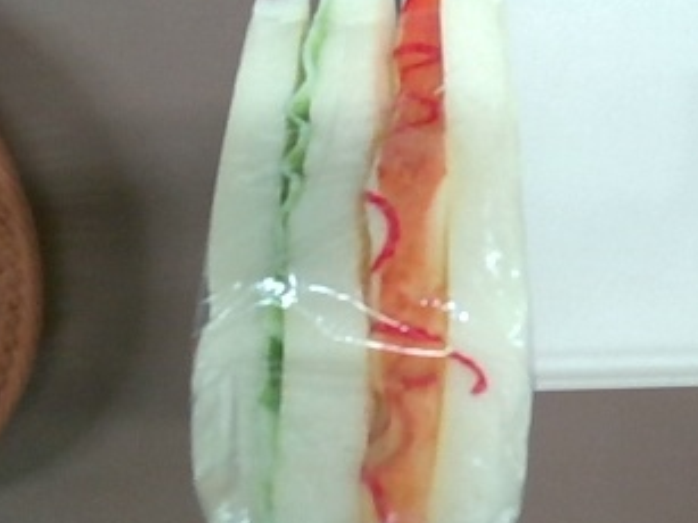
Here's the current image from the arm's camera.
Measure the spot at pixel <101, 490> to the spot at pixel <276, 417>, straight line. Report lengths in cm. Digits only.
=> 43.2
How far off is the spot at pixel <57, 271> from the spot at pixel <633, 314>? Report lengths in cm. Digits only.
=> 31.2
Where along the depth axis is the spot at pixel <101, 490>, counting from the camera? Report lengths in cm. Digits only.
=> 53.7
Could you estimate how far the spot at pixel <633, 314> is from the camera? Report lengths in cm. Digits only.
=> 47.3
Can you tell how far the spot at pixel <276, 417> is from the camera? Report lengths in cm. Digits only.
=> 13.9
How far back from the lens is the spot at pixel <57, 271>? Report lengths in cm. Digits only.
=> 49.9
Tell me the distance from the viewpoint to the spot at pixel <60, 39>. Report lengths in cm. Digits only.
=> 46.1
